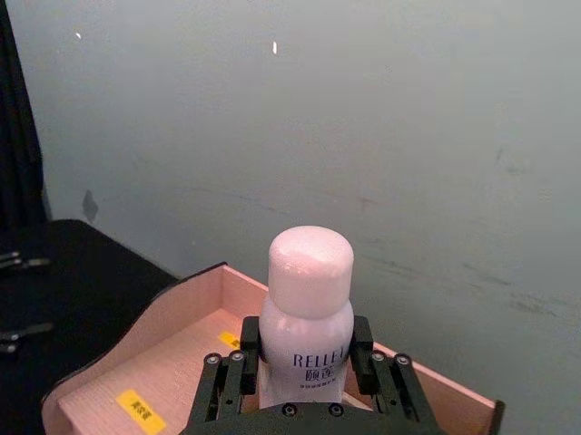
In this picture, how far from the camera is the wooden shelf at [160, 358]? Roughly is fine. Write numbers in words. Thirty-three centimetres.
